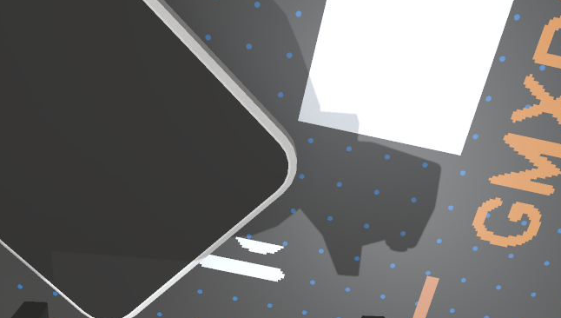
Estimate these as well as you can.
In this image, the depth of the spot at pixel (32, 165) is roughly 6.1 inches.
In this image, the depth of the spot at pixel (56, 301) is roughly 7.0 inches.
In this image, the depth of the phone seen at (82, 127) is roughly 5.9 inches.
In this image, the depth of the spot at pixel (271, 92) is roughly 6.1 inches.
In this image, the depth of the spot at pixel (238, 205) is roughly 6.2 inches.
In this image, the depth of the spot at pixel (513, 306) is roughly 6.9 inches.
